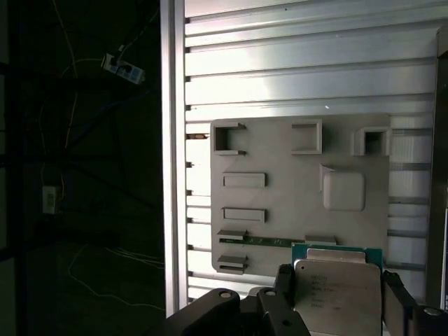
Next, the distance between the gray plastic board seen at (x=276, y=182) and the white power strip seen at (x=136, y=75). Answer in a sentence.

In the real scene, the gray plastic board seen at (x=276, y=182) and the white power strip seen at (x=136, y=75) are separated by 108.5 centimetres, point to point.

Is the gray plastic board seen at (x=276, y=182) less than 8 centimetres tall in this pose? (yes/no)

No

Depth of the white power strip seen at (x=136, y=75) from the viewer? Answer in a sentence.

The depth of the white power strip seen at (x=136, y=75) is 122.5 centimetres.

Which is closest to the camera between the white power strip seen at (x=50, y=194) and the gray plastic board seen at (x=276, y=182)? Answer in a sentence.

Checking the white power strip seen at (x=50, y=194) against the gray plastic board seen at (x=276, y=182), the one with less depth is the gray plastic board.

